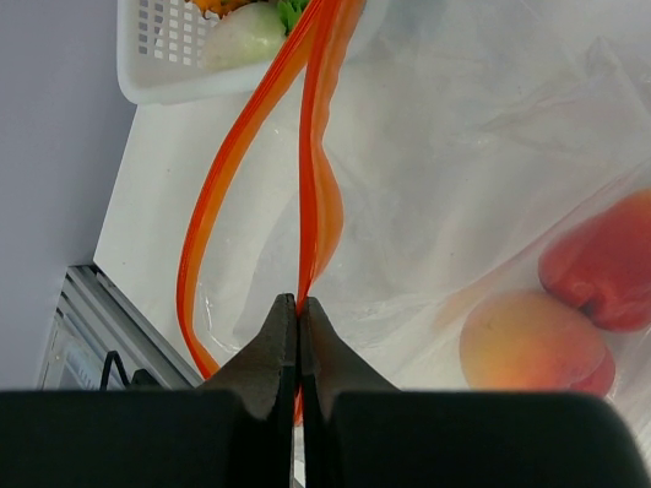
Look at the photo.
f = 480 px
Please tell me whether pixel (31, 465) or pixel (239, 27) is farther from the camera.
Pixel (239, 27).
Report the depth value at pixel (202, 1). No need to be exact.
16 in.
Say the depth of pixel (364, 54). No need to be exact.
15 in.
